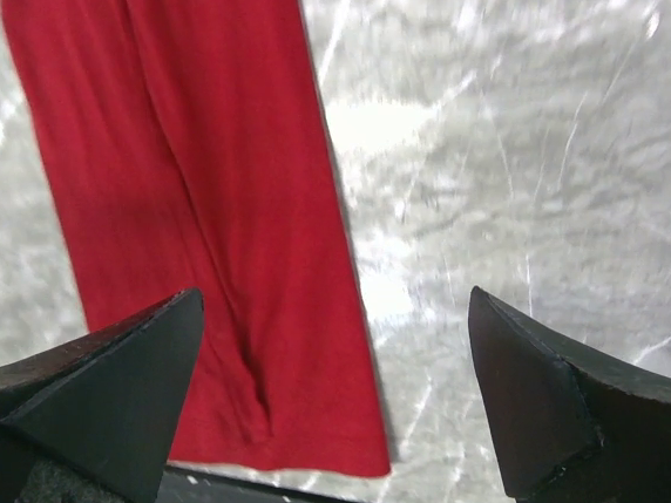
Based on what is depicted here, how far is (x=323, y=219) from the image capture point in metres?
0.282

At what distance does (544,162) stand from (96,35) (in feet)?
0.971

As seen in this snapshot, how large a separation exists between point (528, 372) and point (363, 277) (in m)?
0.186

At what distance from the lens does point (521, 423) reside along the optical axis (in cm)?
10.1

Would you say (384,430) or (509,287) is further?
(384,430)

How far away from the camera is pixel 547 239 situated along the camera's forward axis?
0.241m

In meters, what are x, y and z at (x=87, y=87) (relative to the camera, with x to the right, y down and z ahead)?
(-0.173, -0.114, 0.322)

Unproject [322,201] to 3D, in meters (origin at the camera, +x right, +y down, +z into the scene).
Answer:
(-0.008, -0.031, 0.280)

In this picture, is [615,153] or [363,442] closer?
[615,153]

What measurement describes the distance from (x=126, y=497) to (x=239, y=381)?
0.705 feet

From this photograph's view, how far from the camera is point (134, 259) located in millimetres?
334

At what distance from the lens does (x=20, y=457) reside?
0.231 feet

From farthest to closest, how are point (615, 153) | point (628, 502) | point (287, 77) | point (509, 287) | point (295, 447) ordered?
point (295, 447) → point (287, 77) → point (509, 287) → point (615, 153) → point (628, 502)

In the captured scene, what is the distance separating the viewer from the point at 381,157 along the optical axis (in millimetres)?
266

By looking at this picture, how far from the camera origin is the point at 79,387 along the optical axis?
0.277 ft

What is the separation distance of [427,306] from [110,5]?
0.919 ft

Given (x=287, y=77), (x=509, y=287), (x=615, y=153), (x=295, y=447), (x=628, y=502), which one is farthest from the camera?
(x=295, y=447)

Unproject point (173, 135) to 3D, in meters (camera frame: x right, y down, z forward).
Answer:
(-0.106, -0.076, 0.302)

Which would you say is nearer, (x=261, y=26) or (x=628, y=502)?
(x=628, y=502)

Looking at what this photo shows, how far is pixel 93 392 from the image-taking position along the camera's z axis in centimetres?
8.9

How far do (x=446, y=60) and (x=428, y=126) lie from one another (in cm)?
3.6

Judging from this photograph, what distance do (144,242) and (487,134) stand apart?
0.238m

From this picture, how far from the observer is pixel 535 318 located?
249 mm
